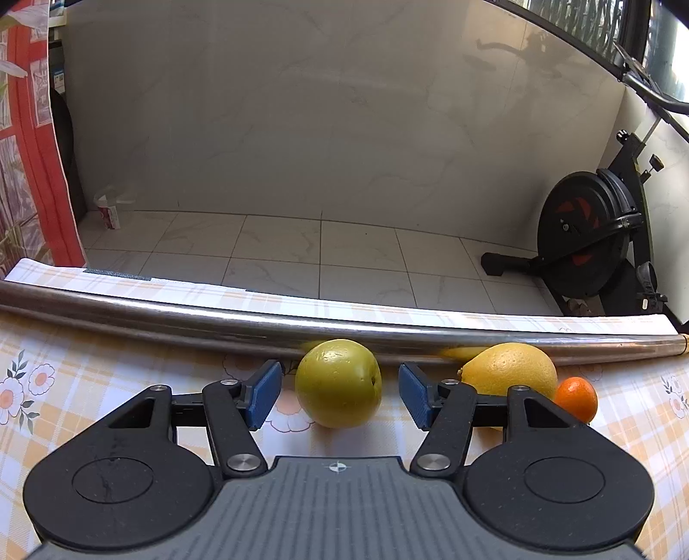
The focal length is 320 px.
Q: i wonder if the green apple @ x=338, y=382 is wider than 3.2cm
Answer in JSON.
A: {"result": true}
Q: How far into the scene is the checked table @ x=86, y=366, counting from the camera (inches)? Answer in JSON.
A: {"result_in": 6.4}
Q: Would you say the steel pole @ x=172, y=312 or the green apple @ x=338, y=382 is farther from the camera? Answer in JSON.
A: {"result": "steel pole"}
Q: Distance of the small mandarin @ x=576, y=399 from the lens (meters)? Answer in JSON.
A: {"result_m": 0.166}
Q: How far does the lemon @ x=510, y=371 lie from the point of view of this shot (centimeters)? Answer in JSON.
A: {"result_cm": 15.7}
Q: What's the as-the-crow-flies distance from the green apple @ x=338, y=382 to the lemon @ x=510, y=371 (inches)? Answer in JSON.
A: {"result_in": 3.8}
